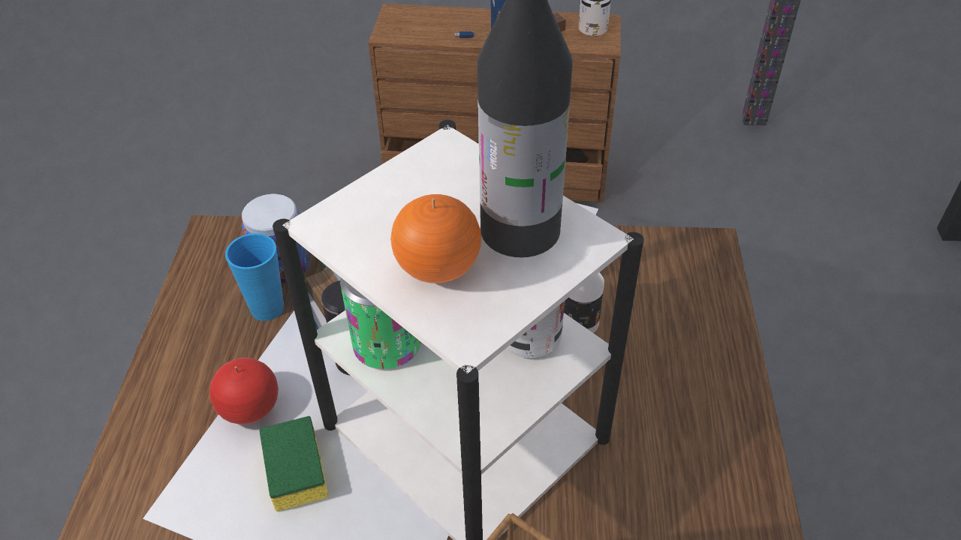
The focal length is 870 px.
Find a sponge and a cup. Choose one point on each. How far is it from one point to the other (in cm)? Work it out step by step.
Sponge: at (293, 463), depth ≈ 100.4 cm
Cup: at (259, 277), depth ≈ 113.3 cm
Offset across the image ≈ 22.6 cm
Depth offset = 113.3 − 100.4 = 12.9 cm
Straight-line distance = √(offset across the image² + depth offset²) = √(22.6² + 12.9²) = 26.0 cm
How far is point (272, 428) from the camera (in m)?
1.037
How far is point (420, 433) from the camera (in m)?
0.869
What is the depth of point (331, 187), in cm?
241.3
